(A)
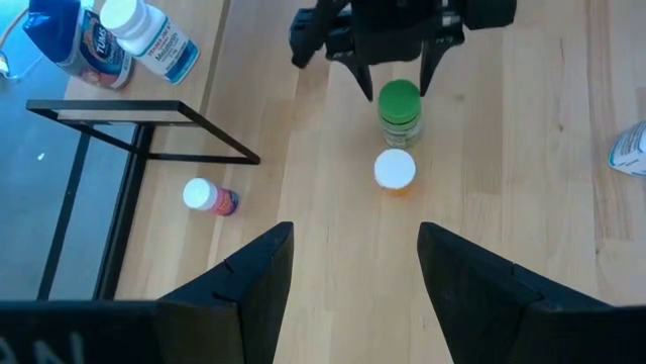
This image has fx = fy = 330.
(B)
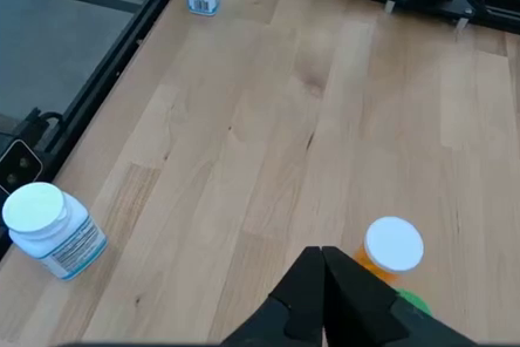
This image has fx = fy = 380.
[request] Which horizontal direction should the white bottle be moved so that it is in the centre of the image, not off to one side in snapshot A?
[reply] Right
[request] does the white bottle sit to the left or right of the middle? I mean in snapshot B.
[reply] Left
